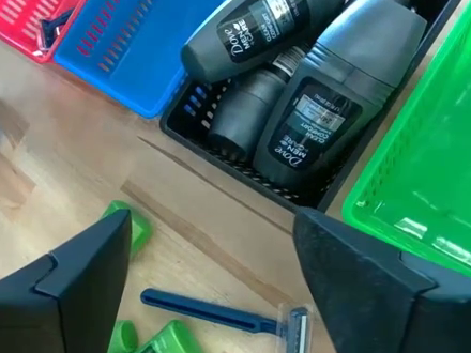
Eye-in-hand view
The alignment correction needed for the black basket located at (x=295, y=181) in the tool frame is 5 centimeters to the right and 2 centimeters down.
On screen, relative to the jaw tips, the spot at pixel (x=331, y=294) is lower.
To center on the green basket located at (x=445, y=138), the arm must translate right.
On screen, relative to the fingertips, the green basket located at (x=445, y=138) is higher.
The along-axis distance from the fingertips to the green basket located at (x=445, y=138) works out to 11 centimeters.
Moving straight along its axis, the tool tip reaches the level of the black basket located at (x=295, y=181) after 9 centimeters.
